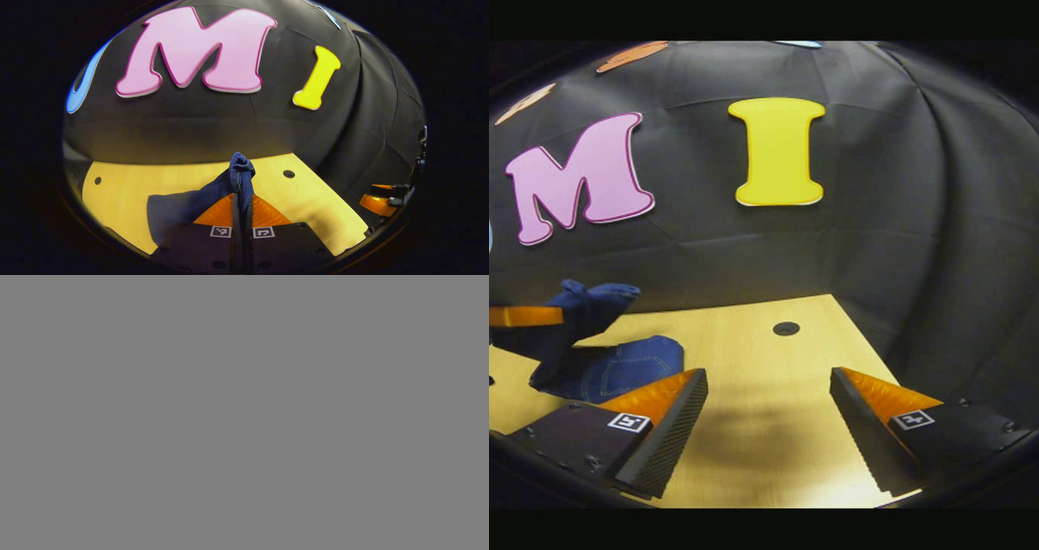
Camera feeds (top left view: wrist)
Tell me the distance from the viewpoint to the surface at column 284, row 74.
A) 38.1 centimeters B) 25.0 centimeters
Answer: B) 25.0 centimeters
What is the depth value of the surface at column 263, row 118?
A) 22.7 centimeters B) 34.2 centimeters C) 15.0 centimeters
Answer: B) 34.2 centimeters
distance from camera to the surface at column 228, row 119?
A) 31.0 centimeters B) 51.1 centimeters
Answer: A) 31.0 centimeters
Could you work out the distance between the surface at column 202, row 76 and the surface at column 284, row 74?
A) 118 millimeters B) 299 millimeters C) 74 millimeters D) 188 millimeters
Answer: D) 188 millimeters
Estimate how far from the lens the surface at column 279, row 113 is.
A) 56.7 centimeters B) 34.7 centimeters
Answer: B) 34.7 centimeters
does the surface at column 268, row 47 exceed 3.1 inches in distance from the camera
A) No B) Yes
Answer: B) Yes
